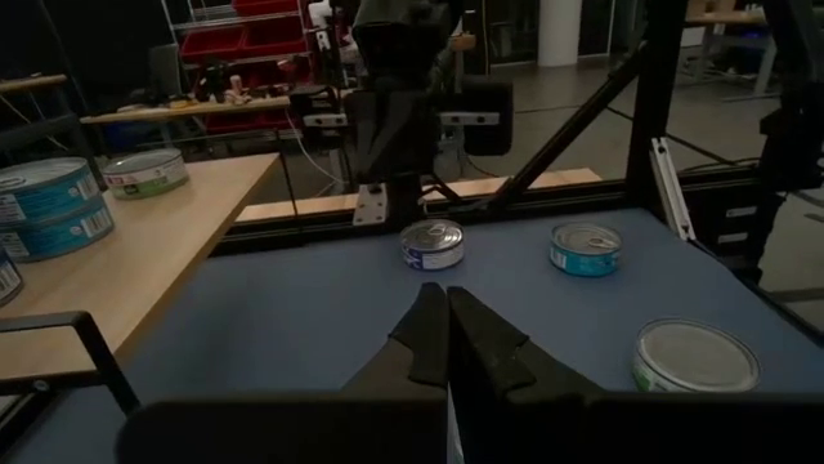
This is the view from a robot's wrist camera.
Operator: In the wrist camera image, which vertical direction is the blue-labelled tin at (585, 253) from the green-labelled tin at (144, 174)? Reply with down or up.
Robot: down
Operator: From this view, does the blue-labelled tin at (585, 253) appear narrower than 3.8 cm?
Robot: No
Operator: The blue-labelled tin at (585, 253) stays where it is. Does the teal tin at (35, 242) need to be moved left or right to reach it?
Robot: right
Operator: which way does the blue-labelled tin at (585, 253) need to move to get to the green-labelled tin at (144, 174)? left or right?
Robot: left
